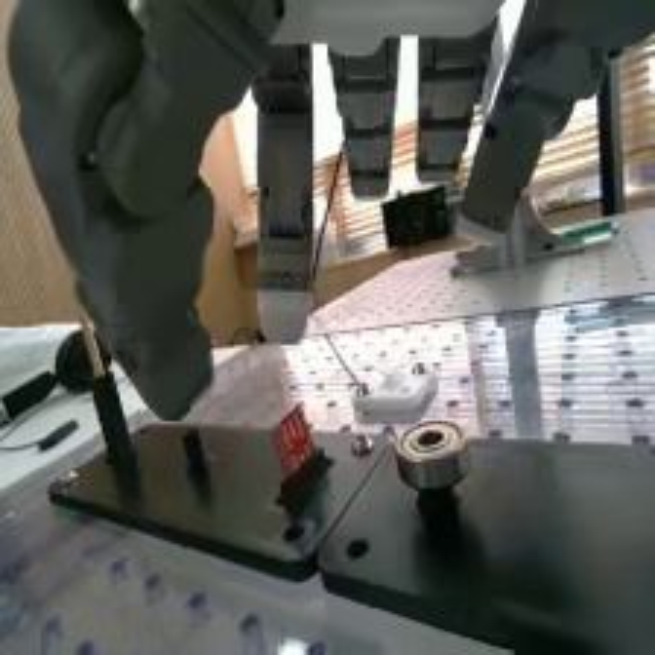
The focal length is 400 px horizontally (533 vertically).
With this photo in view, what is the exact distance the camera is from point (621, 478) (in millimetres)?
119

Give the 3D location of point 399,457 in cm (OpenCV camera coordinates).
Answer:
(2.2, 3.2, 12.9)

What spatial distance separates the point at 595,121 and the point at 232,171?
2706 millimetres

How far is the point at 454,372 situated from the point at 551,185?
2.34 metres

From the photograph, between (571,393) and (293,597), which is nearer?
(293,597)

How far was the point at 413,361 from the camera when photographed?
0.28 m

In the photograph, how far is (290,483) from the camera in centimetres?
15.8

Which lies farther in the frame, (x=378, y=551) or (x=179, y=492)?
(x=179, y=492)

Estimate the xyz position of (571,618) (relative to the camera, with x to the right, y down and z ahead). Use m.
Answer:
(0.053, 0.048, 0.087)

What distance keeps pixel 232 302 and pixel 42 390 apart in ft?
8.70

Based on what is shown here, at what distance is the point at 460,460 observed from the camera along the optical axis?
12.3 cm

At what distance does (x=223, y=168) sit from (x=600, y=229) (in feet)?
11.22

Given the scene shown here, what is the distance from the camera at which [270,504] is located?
6.24 inches

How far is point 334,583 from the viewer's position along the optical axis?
119 millimetres

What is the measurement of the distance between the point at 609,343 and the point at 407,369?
4.30 inches

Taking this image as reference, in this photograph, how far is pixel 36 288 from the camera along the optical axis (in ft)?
7.12

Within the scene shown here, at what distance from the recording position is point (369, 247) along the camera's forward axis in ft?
9.65

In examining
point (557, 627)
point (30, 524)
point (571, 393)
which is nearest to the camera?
point (557, 627)

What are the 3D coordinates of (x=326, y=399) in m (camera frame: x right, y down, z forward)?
(-0.004, 0.035, 0.257)

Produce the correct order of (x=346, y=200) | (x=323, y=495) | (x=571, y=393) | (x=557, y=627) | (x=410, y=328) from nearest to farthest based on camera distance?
(x=557, y=627), (x=323, y=495), (x=571, y=393), (x=410, y=328), (x=346, y=200)

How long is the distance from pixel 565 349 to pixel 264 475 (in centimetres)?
17.4

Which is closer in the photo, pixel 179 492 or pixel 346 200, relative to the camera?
pixel 179 492

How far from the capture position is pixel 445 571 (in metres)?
0.11
